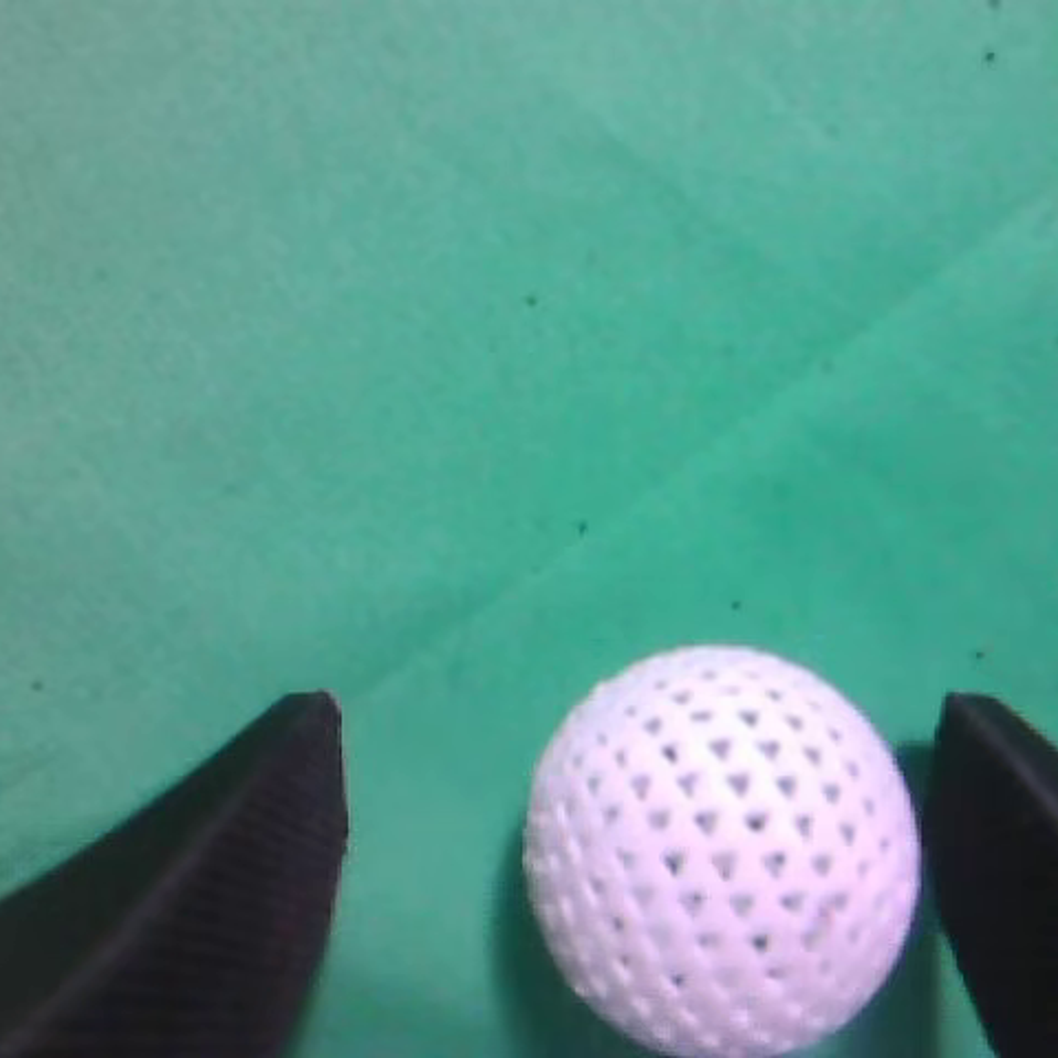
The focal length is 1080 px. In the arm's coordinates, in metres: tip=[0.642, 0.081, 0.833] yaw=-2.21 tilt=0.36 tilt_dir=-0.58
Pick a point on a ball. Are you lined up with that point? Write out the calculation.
Ball: at (721, 843)
Spot straight below the gripper: (644, 778)
Error right in the picture ≈ 0.008 m
Error up in the picture ≈ 0.001 m
Picture right, in the arm's axes = (cos(yaw), sin(yaw)) = (cos(-2.21), sin(-2.21)) = (-0.597, -0.803)
Picture up, in the arm's axes = (-sin(yaw), cos(yaw)) = (0.803, -0.597)
Move = error right * picture right + error up * picture up = 0.008 * (-0.597, -0.803) + 0.001 * (0.803, -0.597) = (-0.004, -0.007) m
Goal = tip + move = (0.642, 0.081) + (-0.004, -0.007) = (0.638, 0.074) m
Distance to move = sqrt((-0.004)^2 + (-0.007)^2) = 0.008 m
Lined up (within 0.02 m)? 0.008 < 0.02, so yes
